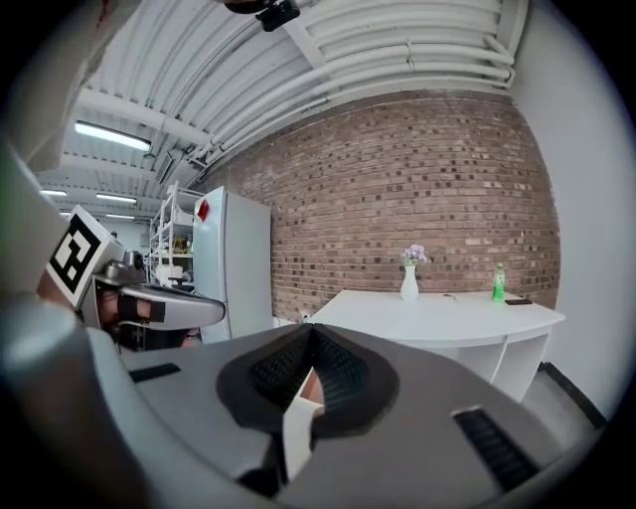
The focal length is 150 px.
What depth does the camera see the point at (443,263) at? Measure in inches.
33.4
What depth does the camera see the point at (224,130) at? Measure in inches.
53.4
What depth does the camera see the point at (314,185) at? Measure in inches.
51.0
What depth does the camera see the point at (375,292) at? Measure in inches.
40.1
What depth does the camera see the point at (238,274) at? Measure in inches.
42.7
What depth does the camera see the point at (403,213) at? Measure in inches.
38.3
